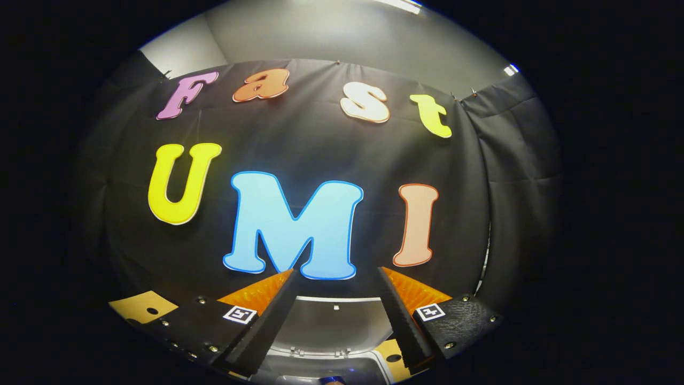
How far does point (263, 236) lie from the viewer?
37.1cm

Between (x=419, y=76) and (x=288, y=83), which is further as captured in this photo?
(x=419, y=76)

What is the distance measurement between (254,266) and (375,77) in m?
0.87

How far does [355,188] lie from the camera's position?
44.0cm

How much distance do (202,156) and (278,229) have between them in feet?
1.12

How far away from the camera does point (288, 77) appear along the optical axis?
0.47 metres

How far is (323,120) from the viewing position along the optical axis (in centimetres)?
46.1

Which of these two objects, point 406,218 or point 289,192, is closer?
point 289,192

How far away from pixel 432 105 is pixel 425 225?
0.58 metres

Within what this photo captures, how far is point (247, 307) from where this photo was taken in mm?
72

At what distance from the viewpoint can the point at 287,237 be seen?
38.3cm

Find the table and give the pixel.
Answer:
(141, 307)

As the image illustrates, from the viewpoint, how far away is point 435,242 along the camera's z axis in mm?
473

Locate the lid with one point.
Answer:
[334, 326]

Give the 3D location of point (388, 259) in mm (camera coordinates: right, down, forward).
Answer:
(136, 200, 434)

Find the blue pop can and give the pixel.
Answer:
(331, 380)

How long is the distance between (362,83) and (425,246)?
70.3cm

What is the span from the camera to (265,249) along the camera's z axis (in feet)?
1.21

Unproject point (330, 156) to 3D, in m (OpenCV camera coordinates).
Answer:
(-0.026, -0.121, 0.445)

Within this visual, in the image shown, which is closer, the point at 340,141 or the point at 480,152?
the point at 340,141
